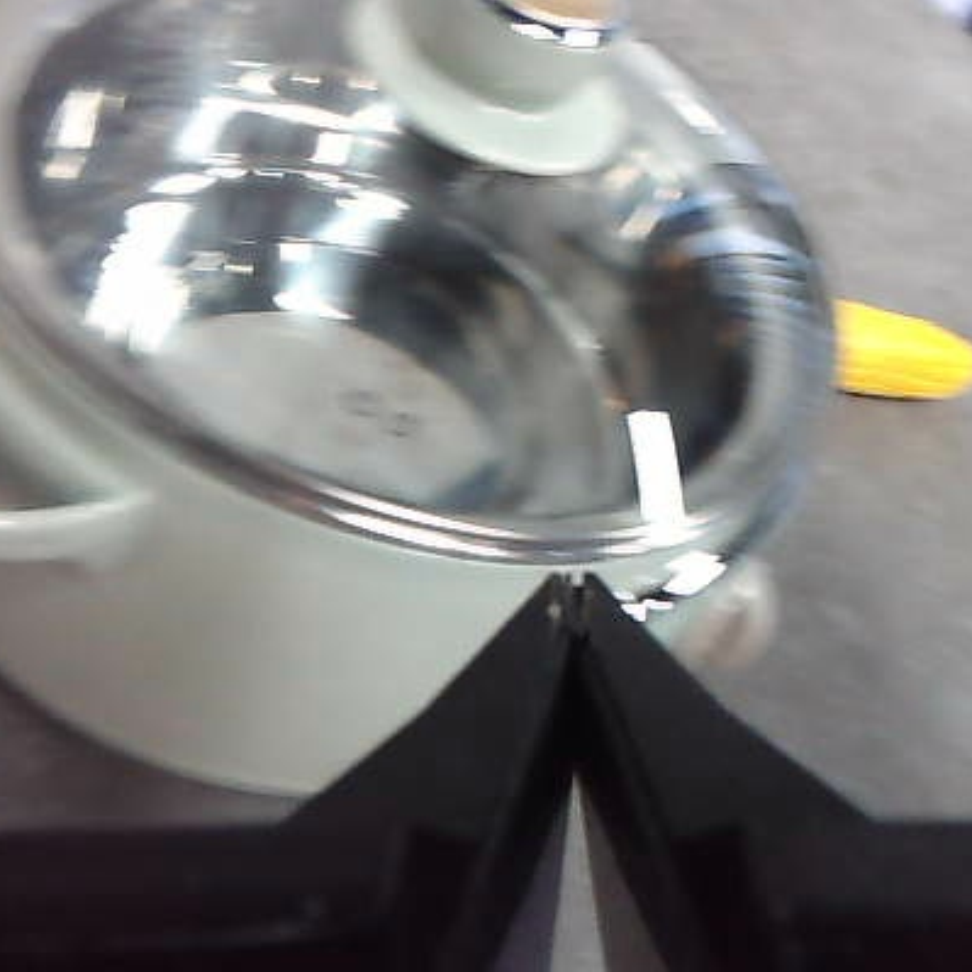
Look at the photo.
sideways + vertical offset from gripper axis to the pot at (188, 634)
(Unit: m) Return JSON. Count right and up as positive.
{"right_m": -0.080, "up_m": -0.058}
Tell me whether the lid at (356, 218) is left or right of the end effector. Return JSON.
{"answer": "left"}
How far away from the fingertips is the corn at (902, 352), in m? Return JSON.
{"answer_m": 0.436}
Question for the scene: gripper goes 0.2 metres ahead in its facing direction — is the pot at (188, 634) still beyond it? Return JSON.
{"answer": false}
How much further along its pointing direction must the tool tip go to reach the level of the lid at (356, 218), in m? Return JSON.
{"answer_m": 0.263}
